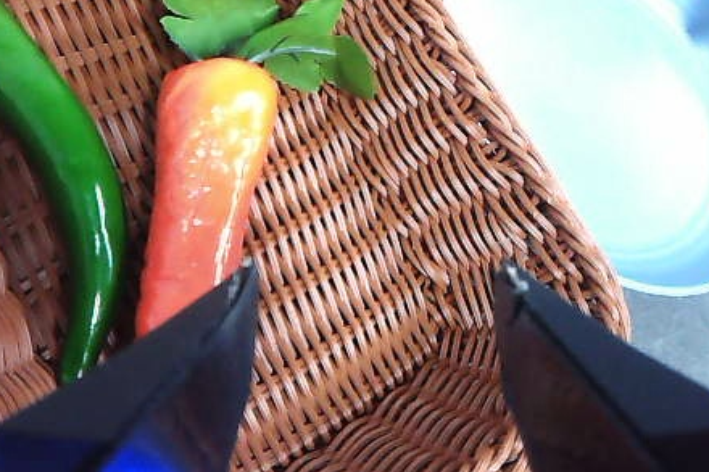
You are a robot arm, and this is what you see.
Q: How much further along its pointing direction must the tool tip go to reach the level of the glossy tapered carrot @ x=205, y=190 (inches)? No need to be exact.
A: about 4 in
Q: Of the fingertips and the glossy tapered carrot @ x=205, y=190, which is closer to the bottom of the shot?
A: the fingertips
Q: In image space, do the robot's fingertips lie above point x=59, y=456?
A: yes
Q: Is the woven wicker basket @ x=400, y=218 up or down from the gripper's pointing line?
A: down
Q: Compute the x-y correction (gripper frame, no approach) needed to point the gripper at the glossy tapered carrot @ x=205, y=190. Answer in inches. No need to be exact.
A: left by 2 in, down by 1 in
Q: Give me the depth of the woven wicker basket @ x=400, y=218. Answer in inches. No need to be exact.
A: about 11 in
